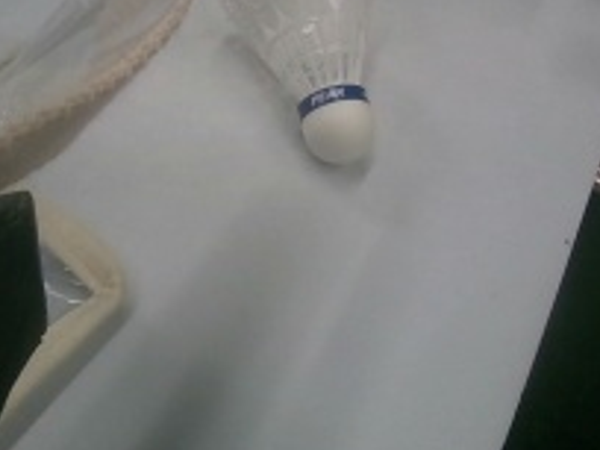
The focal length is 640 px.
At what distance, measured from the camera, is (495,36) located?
0.315m

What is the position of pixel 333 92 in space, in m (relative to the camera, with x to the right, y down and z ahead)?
(0.011, -0.046, 0.219)

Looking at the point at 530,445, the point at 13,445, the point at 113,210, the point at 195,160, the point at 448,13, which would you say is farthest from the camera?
the point at 530,445

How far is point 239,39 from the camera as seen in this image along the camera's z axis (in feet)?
0.868

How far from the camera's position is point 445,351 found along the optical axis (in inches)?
7.92

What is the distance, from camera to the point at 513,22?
12.90 inches

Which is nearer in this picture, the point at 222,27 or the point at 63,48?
the point at 63,48

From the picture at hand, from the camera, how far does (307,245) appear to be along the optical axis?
0.211m

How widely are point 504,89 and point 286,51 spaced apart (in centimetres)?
11.7

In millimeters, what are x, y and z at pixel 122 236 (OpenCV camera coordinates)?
(-55, 3, 194)

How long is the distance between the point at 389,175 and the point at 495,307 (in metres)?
0.060

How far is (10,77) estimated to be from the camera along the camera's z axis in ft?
0.706

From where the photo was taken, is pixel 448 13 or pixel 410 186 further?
pixel 448 13

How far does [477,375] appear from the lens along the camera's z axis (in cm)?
20.0

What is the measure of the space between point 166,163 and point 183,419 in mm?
87

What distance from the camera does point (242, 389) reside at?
0.177 m

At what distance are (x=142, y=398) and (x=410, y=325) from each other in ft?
0.277

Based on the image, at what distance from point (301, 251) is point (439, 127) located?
0.093 m

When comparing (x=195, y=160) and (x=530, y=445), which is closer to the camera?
(x=195, y=160)

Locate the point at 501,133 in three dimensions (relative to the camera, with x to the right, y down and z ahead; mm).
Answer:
(84, -39, 271)

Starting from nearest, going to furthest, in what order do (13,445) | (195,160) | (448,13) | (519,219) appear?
(13,445)
(195,160)
(519,219)
(448,13)

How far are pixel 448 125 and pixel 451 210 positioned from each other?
0.152 feet

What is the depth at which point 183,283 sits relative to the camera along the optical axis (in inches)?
7.50
